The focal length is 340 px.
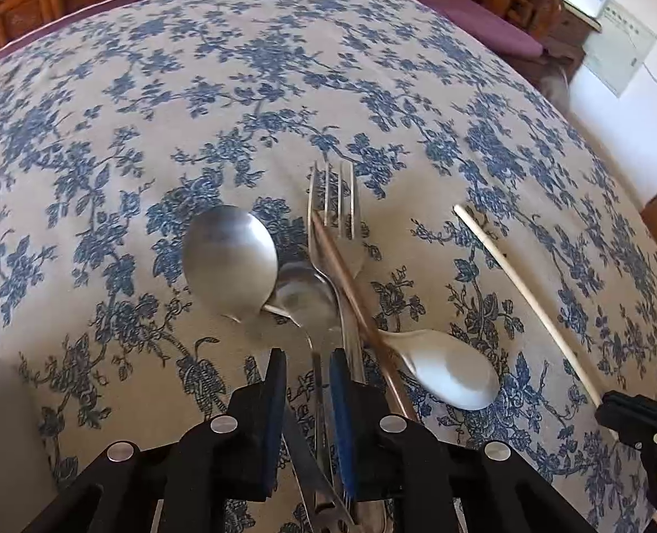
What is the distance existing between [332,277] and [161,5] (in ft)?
1.51

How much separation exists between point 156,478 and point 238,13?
44.0 centimetres

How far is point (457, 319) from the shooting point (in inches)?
6.60

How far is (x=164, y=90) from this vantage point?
0.22 m

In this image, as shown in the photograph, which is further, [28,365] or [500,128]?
[500,128]

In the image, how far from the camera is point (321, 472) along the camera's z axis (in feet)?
0.40

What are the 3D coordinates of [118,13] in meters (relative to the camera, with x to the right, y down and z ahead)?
(-0.287, -0.362, 0.311)

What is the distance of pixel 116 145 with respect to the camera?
0.19 m

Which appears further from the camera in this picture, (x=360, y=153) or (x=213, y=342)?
(x=360, y=153)

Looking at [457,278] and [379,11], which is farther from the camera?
[379,11]

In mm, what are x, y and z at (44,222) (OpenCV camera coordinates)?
(-174, -29, 155)

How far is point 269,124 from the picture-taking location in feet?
0.71

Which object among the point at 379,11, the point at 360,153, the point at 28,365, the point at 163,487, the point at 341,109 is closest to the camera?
the point at 163,487

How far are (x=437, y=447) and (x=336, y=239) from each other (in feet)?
0.41

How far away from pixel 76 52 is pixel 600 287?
56.5cm

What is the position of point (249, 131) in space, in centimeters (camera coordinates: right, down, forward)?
(-5.1, -9.0, 21.0)

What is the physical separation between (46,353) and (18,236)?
8.7 centimetres

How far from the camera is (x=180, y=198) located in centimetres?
17.6

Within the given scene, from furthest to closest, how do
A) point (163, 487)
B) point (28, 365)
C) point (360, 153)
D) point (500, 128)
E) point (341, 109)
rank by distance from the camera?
point (500, 128), point (341, 109), point (360, 153), point (28, 365), point (163, 487)

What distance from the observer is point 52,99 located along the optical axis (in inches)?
8.31

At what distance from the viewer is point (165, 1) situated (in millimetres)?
334

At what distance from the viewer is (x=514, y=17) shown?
85.0cm

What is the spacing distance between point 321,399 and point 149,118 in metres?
0.22
